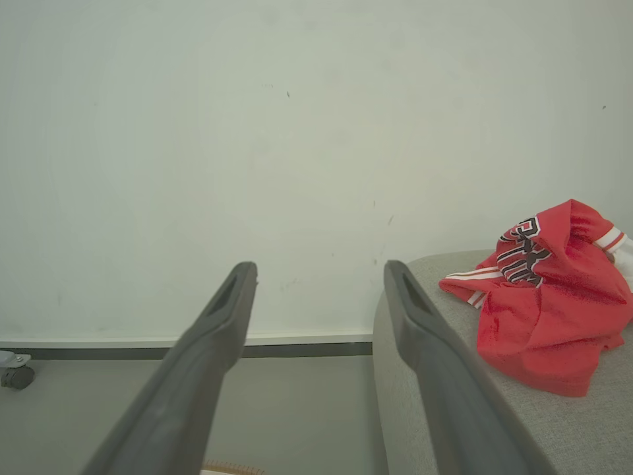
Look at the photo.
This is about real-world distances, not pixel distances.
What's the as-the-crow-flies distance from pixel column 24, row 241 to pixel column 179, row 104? 0.479 meters
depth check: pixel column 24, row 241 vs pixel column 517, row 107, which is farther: pixel column 24, row 241
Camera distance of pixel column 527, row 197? 0.585 meters
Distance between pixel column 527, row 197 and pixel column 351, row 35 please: 0.424 meters
